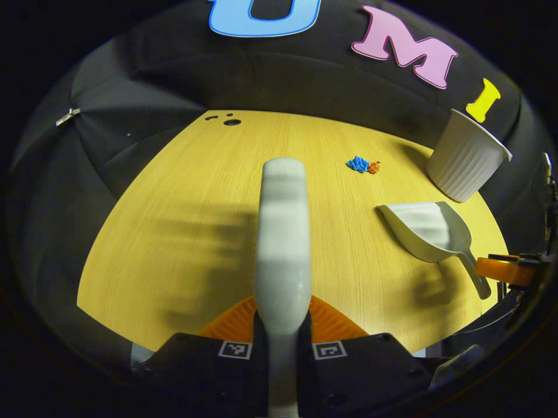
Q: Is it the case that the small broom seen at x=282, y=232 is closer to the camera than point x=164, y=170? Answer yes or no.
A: yes
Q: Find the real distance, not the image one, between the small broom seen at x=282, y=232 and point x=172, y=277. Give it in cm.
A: ~18.9 cm
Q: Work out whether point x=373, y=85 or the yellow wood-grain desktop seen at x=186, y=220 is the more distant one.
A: point x=373, y=85
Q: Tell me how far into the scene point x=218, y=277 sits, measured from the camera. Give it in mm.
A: I'd estimate 213 mm.
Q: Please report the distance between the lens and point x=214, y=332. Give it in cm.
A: 7.7 cm.
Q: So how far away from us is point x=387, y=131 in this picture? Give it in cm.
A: Estimated at 55.1 cm.
